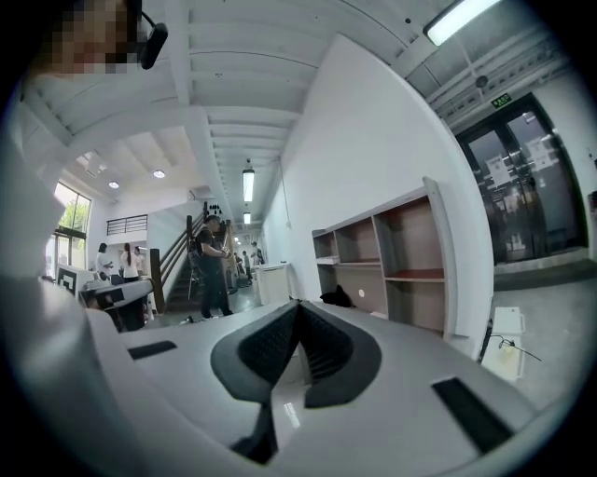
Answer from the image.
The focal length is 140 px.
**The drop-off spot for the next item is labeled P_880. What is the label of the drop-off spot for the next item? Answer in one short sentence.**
The drop-off spot is labeled P_880.

**How far does the camera sit from the spot at pixel (335,193)? I need it in centimetres. Return JSON.**
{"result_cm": 105}

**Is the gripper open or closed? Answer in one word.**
Closed

**Give the depth of the shelved desk at (392,270) relative to the camera. I need it in centimetres. Return JSON.**
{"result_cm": 56}

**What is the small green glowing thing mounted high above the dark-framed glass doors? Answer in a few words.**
An exit sign

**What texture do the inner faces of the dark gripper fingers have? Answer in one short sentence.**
They have a bumpy, ridged texture.

